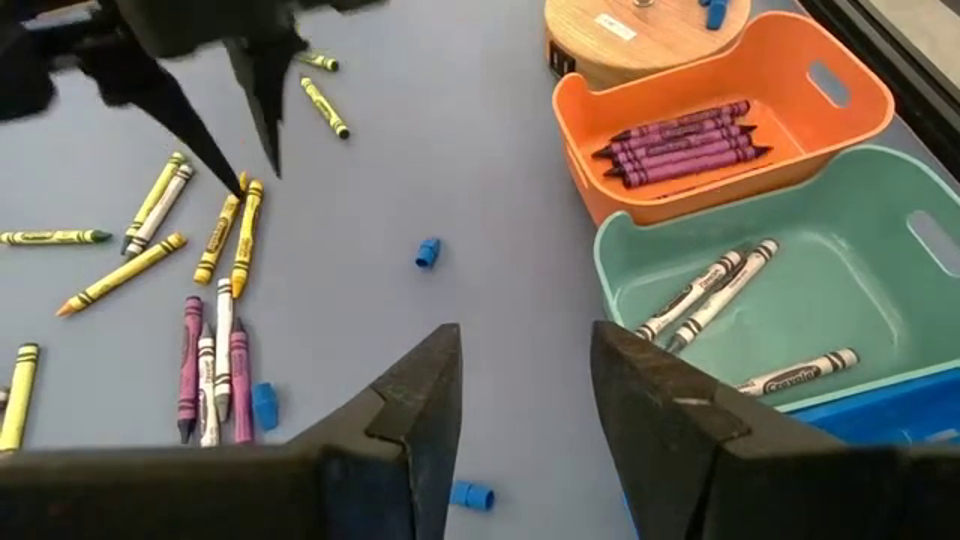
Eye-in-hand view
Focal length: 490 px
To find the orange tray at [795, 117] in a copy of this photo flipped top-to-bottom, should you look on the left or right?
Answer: right
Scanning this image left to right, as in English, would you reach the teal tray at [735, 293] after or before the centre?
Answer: after
